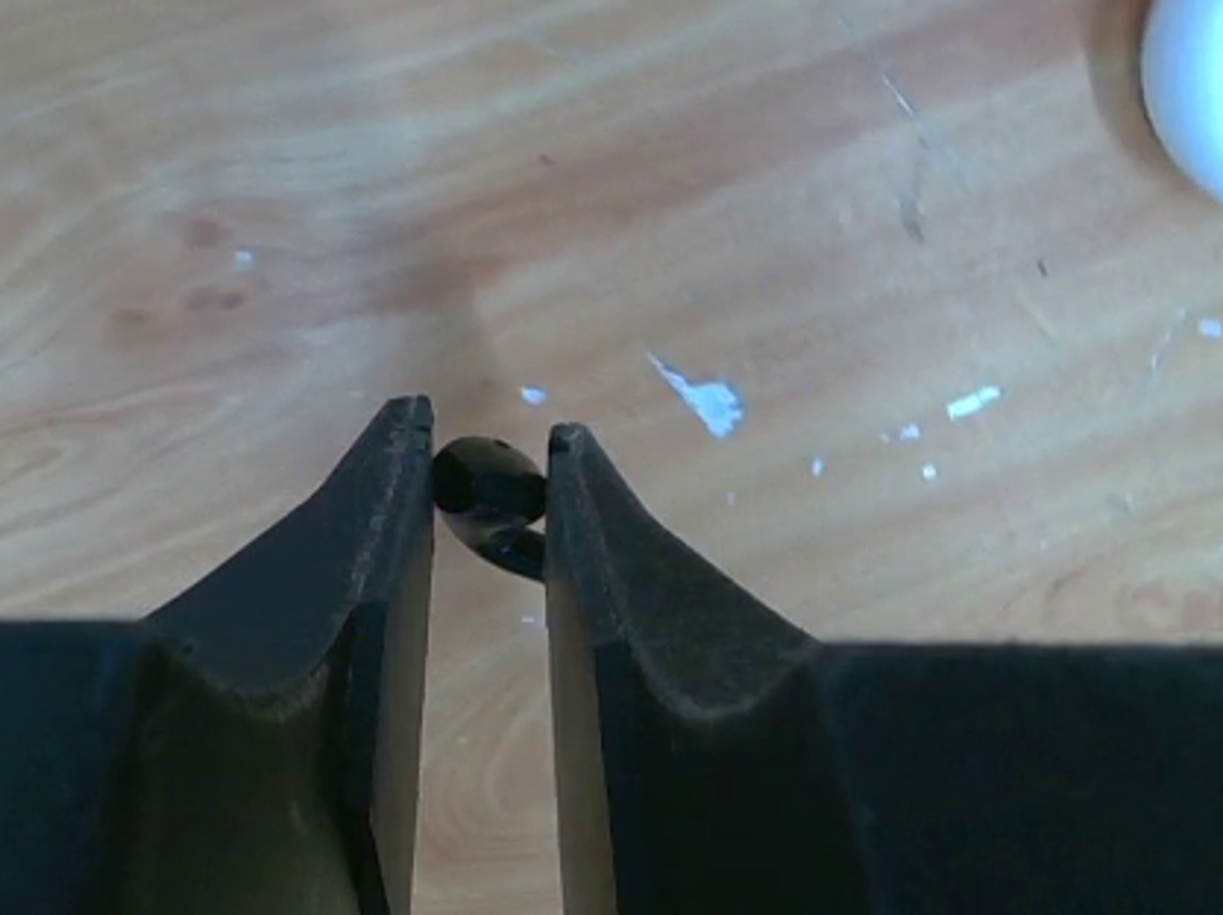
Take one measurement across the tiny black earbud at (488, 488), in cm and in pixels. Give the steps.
Actual size ≈ 1.6 cm
Edges: (486, 559), (491, 439)
Size in pixels = sqrt((491 - 486)^2 + (559 - 439)^2) = 120 px
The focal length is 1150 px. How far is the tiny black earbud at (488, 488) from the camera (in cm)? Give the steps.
Depth = focal length * actual size / size in pixels = 1150 * 1.6 / 120 = 15.3 cm
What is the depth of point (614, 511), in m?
0.106
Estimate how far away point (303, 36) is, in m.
0.174
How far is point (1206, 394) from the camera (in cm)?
18.1
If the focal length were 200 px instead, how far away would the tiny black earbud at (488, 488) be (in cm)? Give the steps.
Depth = focal length * actual size / size in pixels = 200 * 1.6 / 120 = 2.7 cm
